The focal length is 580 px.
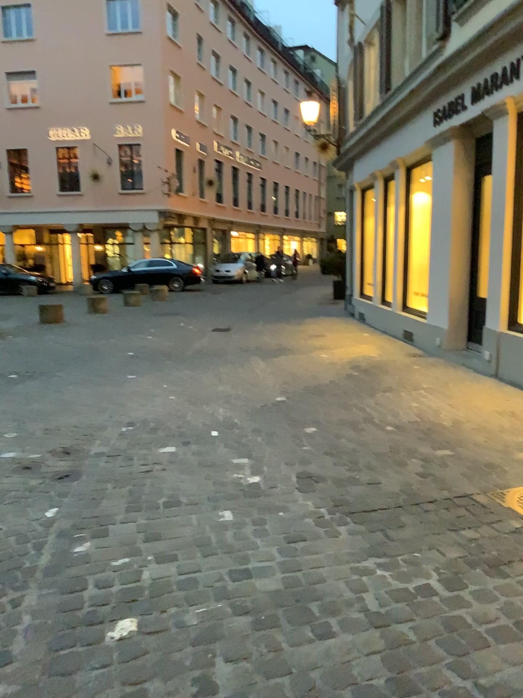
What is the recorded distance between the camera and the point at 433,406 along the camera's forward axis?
187 inches

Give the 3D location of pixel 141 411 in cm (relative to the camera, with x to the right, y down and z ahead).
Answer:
(-101, 60, 491)

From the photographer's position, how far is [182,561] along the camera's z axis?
2479 mm

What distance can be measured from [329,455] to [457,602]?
1678mm

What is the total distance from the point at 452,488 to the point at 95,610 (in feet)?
6.38

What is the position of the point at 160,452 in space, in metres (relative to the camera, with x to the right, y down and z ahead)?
(-0.67, 0.75, 3.90)

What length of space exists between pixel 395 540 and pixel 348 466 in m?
0.95

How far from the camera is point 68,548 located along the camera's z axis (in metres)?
2.63

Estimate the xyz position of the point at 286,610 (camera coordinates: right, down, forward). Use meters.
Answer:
(0.09, 0.99, 2.12)

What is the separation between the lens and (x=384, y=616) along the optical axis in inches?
81.2

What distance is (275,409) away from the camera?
493cm

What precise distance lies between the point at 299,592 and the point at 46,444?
99.5 inches

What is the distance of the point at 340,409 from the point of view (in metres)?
4.81

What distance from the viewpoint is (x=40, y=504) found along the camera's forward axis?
122 inches

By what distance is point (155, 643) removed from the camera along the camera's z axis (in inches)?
77.6

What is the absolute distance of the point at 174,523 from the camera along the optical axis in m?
2.84

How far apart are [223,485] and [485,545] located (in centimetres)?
144
